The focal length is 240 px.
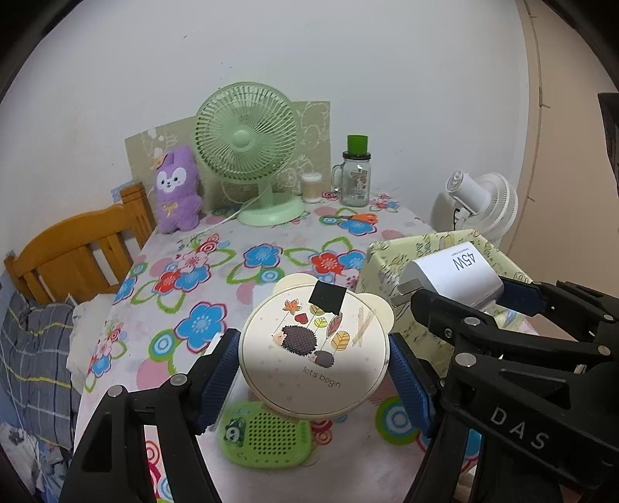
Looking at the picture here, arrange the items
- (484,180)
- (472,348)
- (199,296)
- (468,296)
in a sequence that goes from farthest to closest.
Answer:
(484,180), (199,296), (468,296), (472,348)

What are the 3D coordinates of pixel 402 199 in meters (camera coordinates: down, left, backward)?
(-0.257, -0.330, -0.797)

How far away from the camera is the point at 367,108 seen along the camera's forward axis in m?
0.574

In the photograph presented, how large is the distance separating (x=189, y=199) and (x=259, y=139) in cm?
26.1

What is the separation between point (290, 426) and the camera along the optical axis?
19.5 cm

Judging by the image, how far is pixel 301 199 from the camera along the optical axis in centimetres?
64.9

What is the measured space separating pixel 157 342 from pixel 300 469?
0.839 feet

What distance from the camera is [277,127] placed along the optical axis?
37.7cm

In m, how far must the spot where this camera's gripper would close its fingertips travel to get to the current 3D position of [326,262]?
0.292

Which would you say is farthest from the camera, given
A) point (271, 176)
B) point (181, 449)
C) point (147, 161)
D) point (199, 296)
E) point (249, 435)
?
point (147, 161)

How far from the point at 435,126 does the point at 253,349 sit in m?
0.890

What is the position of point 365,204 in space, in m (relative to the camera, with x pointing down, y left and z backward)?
(-0.175, -0.142, -0.604)

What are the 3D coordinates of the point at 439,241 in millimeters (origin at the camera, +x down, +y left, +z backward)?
(-40, -176, -295)

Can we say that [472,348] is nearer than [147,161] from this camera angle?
Yes

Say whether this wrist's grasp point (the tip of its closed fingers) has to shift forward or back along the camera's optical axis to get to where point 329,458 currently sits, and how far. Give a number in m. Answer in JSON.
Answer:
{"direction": "forward", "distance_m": 0.042}

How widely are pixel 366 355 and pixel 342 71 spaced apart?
712 millimetres

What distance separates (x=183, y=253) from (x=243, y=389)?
0.347 metres

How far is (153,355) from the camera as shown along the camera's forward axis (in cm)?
26.2

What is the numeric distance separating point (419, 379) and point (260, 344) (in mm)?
73

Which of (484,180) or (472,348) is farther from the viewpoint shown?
(484,180)

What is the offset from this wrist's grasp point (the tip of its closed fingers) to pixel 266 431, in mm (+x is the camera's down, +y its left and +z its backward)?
(121, 44, -59)

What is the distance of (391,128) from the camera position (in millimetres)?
628

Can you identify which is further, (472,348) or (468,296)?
(468,296)

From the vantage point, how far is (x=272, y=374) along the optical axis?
99 millimetres

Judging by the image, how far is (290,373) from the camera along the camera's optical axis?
0.327ft

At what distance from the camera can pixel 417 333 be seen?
18.6 centimetres

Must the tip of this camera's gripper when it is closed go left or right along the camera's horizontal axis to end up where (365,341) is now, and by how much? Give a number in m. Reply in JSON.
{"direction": "right", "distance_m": 0.026}
